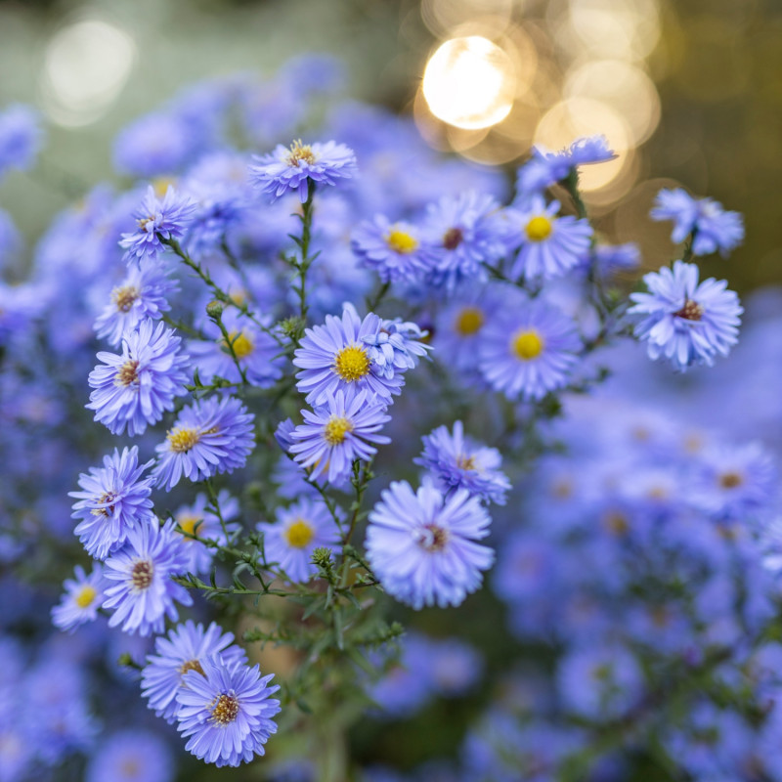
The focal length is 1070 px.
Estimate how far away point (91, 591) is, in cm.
31.7
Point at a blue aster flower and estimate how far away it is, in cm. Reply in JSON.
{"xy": [428, 544], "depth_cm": 28.1}
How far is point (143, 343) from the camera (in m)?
0.302
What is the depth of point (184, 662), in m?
0.302
